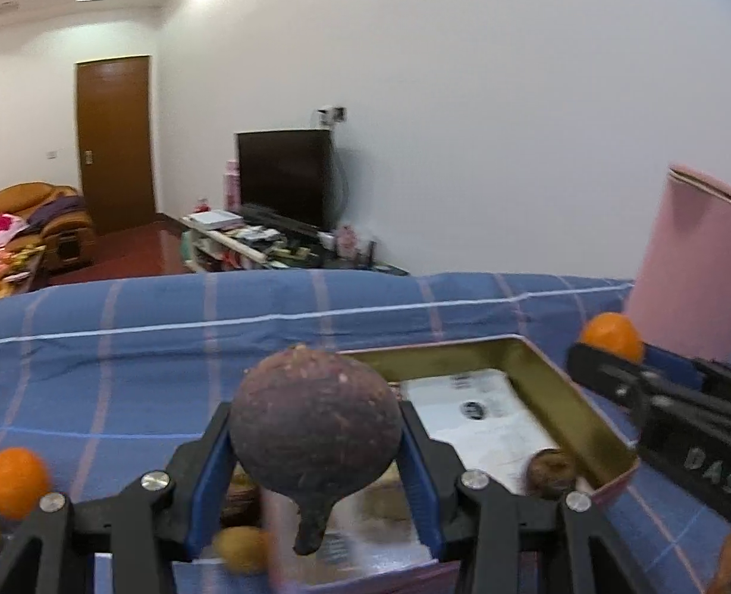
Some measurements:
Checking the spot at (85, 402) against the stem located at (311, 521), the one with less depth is the stem located at (311, 521).
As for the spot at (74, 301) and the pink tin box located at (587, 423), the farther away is the spot at (74, 301).
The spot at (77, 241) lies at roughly 231 cm from the camera.
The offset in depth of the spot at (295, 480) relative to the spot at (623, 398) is -3 cm.
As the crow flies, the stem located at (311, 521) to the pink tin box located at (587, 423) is 20 cm.
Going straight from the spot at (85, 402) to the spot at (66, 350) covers 5 cm.
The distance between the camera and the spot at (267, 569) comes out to 13 cm.
